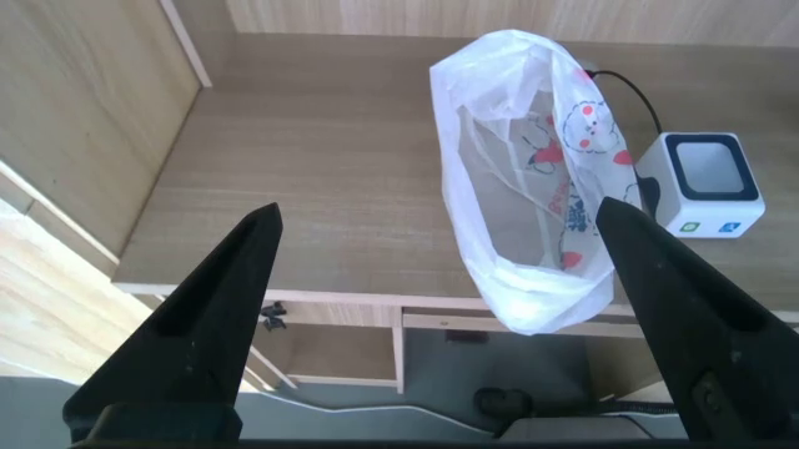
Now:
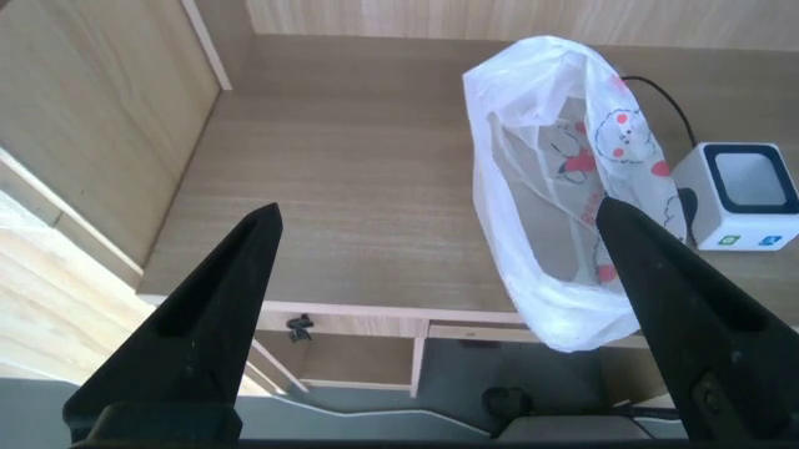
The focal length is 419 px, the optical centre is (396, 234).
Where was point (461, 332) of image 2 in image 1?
[435, 321]
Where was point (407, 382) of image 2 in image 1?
[393, 377]
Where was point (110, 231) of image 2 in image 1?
[85, 220]
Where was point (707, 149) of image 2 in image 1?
[668, 138]
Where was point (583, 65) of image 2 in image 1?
[549, 59]
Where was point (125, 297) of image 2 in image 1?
[101, 286]
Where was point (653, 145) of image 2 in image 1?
[617, 135]
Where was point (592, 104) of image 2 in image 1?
[559, 96]
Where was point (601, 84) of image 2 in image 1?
[566, 76]
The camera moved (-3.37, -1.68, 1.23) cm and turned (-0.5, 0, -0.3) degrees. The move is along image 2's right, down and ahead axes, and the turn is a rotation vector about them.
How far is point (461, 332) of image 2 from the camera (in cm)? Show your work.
Same point in image 1: (435, 321)
Lens distortion: small
Corrected for the turn = (435, 321) rotated by (0.5, 0, 0.3) degrees = (434, 317)
Disparity in x = 434 - 461 = -27 px
Pixels from centre = 434 - 396 = 38 px
Depth = (focal length * move right - pixels from centre * move ahead) / disparity = (419 * (-3.37) - 38 * 1.23) / (-27) = (-1412.03 - 46.74) / (-27) = -1458.77 / (-27) = 54.0 cm
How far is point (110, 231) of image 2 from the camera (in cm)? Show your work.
Same point in image 1: (85, 220)
Lens distortion: small
Corrected for the turn = (85, 220) rotated by (0.5, 0, 0.3) degrees = (85, 215)
Disparity in x = 85 - 110 = -25 px
Pixels from centre = 85 - 396 = -311 px
Depth = (focal length * move right - pixels from centre * move ahead) / disparity = (419 * (-3.37) - (-311) * 1.23) / (-25) = (-1412.03 - (-382.53)) / (-25) = -1029.5 / (-25) = 41.2 cm
